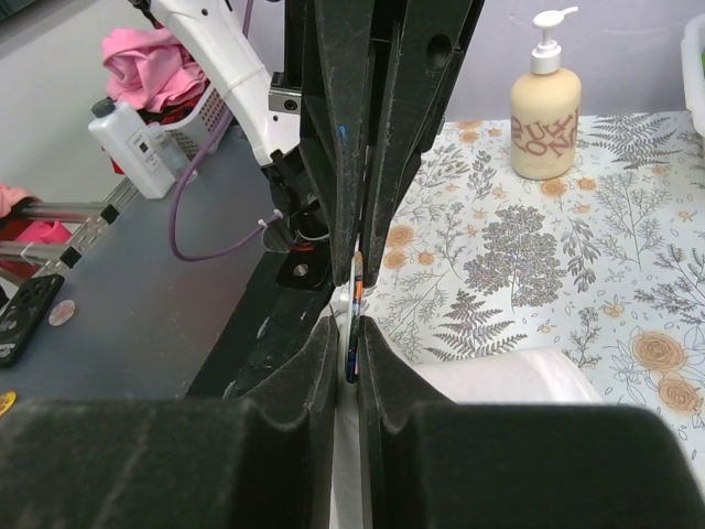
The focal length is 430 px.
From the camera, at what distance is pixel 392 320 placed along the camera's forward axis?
48.2cm

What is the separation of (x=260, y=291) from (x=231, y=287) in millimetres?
51

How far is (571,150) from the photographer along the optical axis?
52.8 centimetres

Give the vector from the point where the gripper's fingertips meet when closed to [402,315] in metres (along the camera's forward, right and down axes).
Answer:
(0.333, 0.057, 0.032)

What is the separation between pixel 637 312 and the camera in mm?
409

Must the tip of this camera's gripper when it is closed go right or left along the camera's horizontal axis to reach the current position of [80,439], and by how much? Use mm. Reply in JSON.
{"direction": "left", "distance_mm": 19}

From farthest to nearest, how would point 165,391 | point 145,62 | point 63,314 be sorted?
1. point 145,62
2. point 63,314
3. point 165,391

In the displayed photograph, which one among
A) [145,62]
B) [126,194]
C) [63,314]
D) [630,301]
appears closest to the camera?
[630,301]

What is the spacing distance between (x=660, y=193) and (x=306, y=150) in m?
0.482

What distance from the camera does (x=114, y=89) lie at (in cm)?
80.3

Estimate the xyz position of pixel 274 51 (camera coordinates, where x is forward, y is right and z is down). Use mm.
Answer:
(770, -140, -390)

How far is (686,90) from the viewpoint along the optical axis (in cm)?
43.9

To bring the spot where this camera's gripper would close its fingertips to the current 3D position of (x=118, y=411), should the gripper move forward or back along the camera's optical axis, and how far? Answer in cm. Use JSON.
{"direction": "back", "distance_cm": 11.6}

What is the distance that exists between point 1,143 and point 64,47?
390 mm

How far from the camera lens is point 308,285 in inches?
21.65

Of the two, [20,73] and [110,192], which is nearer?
[110,192]

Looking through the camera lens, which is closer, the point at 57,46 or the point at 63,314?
the point at 63,314

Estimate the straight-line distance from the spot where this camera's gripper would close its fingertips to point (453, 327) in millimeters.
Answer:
327

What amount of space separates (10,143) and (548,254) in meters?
1.678

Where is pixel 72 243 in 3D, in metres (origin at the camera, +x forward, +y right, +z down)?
(0.764, -0.501, -0.047)

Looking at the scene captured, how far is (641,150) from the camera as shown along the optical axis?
54.3cm

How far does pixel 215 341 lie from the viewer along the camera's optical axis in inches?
21.21

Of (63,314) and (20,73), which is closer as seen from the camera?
(63,314)

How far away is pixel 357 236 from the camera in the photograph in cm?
15.0

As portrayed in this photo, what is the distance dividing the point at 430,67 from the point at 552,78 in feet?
1.360

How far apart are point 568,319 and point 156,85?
78.3 cm

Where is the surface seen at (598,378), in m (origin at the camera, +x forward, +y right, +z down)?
(0.380, 0.218, 0.097)
